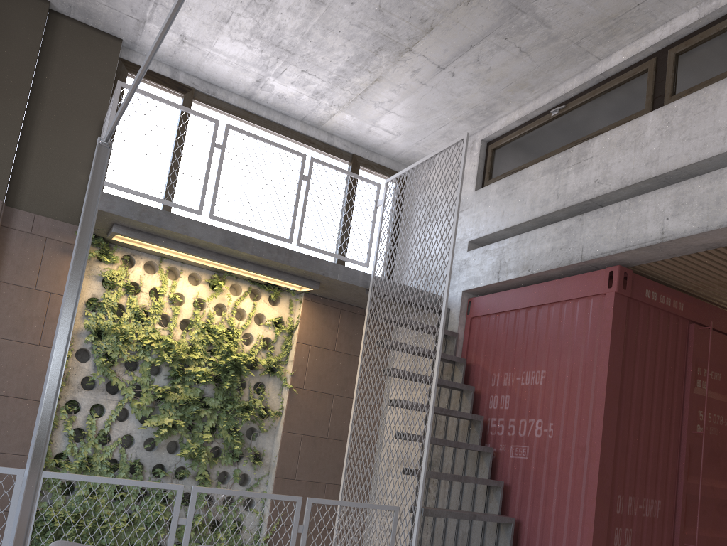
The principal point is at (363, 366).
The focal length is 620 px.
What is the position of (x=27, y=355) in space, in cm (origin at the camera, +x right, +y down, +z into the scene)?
(-307, -11, 568)

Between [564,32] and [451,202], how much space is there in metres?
2.24

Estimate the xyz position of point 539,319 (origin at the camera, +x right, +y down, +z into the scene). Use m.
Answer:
(1.63, -0.44, 5.78)

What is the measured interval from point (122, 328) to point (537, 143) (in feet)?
14.8

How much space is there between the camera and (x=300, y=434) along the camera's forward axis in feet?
22.8

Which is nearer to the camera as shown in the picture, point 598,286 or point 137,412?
point 598,286

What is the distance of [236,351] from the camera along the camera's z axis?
6807mm

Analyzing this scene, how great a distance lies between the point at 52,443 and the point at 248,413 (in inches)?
74.4

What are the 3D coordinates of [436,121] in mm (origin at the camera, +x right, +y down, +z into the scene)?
(816, -2726, 6917)

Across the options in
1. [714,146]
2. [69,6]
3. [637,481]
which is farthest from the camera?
[69,6]

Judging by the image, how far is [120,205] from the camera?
5328mm

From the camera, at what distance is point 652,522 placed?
5.19 metres

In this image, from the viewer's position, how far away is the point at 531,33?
5.34 meters

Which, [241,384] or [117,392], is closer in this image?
[117,392]

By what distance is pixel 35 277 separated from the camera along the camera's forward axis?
5745mm

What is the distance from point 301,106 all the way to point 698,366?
4938mm

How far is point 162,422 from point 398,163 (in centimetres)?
439

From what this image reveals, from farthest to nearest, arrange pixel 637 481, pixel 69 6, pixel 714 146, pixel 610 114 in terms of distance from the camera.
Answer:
pixel 69 6 > pixel 610 114 > pixel 637 481 > pixel 714 146

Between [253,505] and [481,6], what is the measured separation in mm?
5281

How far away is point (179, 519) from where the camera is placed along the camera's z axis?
4.25m

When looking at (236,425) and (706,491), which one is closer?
(706,491)

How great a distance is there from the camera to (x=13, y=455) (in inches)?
220

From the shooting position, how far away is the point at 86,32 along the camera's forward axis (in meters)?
6.08
